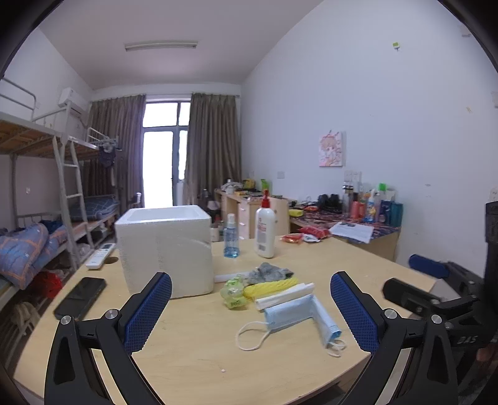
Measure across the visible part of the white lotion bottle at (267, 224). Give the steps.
Real size ≈ 6.0 cm
Edges: (255, 224), (275, 225)
Apparent size = √((275 − 255)² + (225 − 224)²) = 20 px
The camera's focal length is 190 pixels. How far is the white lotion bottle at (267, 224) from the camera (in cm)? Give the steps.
Distance from the camera = focal length × real size / apparent size = 190 × 6.0 / 20 = 57.0 cm
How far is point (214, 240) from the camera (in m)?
2.845
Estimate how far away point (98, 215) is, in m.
2.217
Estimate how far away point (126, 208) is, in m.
3.117
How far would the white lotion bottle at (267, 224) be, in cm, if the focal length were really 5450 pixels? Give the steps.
Distance from the camera = focal length × real size / apparent size = 5450 × 6.0 / 20 = 1635.0 cm
